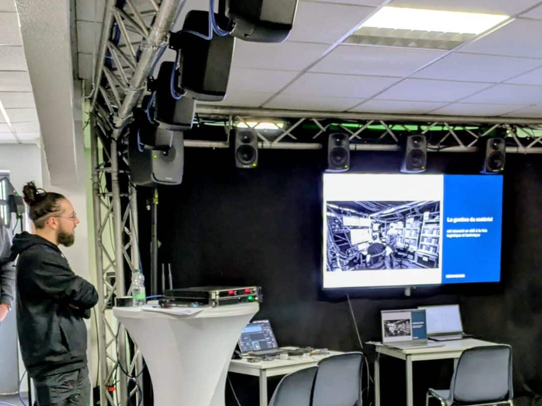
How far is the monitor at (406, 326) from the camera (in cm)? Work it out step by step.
Endpoints: (381, 326), (426, 326)
True size ≈ 34.3 cm
Size in the image = 426 − 381 = 45 px
Focal length ≈ 740 px
Distance from the camera = focal length × true size ÷ size in the image = 740 × 34.3 ÷ 45 = 564.0 cm
